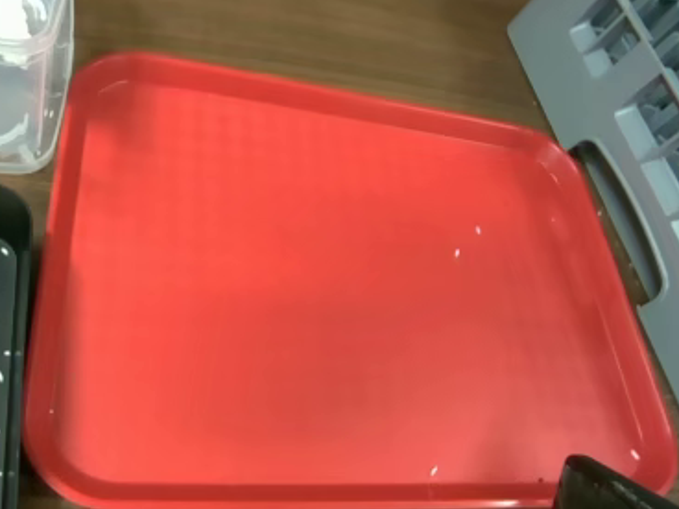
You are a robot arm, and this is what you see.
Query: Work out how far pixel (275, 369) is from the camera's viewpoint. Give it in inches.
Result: 13.6
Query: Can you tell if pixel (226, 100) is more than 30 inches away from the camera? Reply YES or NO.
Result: NO
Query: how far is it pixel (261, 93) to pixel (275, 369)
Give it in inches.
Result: 8.3
